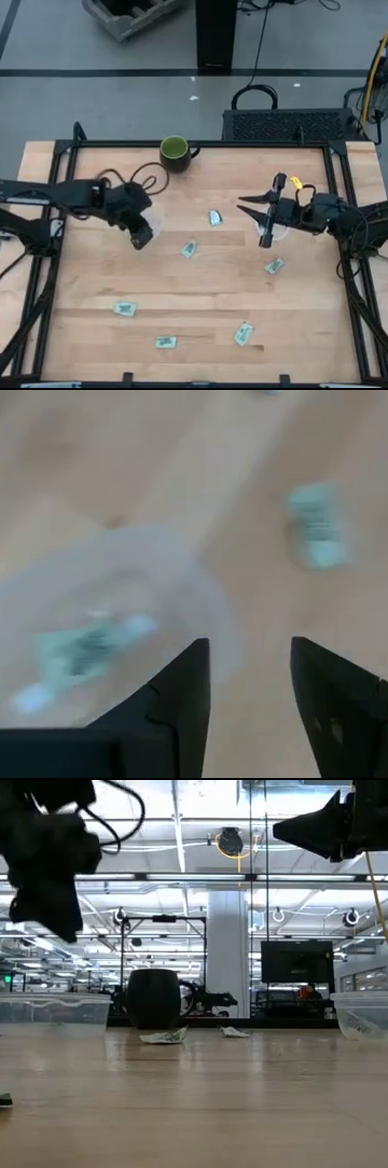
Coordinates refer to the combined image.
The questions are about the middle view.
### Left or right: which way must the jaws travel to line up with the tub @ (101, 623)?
Left

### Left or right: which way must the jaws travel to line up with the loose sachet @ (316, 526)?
Right

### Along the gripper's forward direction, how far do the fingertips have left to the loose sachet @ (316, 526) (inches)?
Approximately 6.0 inches

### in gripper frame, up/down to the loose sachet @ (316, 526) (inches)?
0.5 inches up

